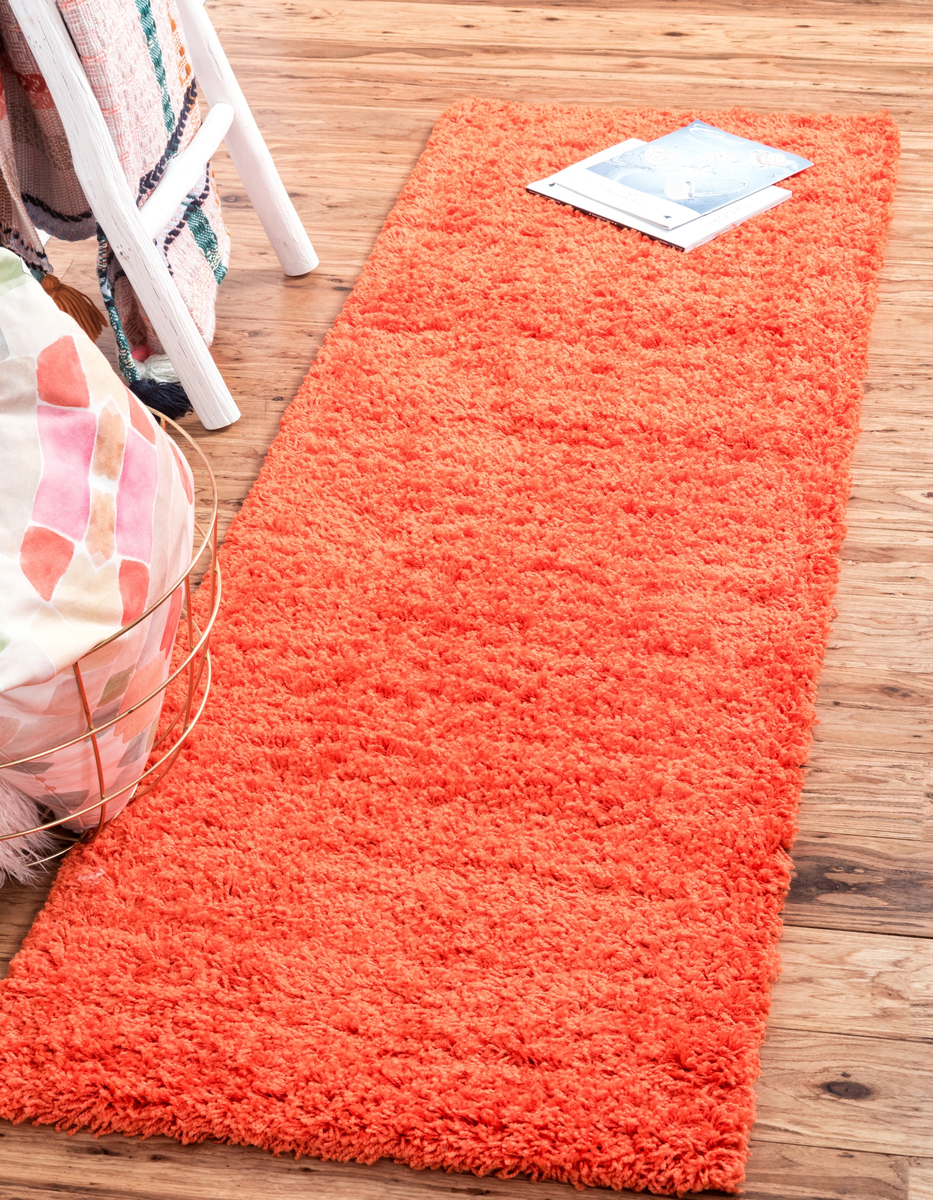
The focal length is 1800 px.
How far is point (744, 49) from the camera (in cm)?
368.4
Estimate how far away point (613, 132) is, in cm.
343.4
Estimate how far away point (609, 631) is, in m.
2.551
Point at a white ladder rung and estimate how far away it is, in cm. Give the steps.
Location: (186, 169)
Opposite edges: (145, 231), (229, 105)
Size in the image = sqrt((229 - 145)^2 + (231 - 105)^2) = 151 px
Real size: about 24.0 cm
Depth = focal length * real size / size in the image = 1800 * 24.0 / 151 = 286.1 cm
